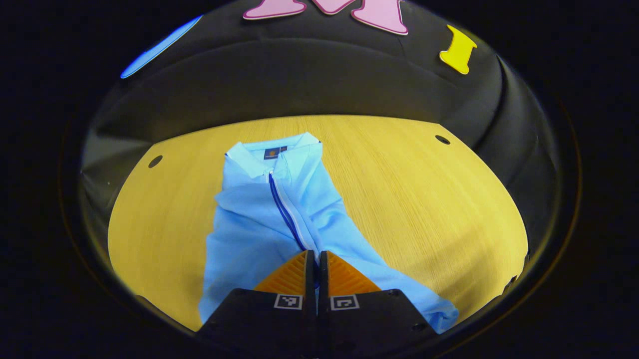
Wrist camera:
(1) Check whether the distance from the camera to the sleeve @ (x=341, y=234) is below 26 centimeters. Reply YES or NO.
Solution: YES
